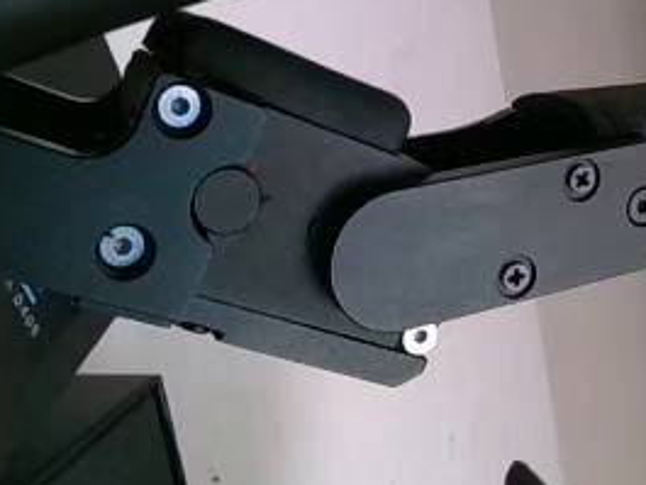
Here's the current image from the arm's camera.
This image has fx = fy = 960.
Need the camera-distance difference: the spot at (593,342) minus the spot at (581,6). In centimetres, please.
roughly 9 centimeters
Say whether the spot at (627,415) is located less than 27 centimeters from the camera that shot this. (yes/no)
no
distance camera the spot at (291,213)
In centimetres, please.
roughly 8 centimeters
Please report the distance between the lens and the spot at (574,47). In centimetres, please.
roughly 47 centimeters
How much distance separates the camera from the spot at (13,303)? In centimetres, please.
roughly 17 centimeters
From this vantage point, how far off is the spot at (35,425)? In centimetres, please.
roughly 17 centimeters
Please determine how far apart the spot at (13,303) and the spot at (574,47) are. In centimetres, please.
roughly 37 centimeters
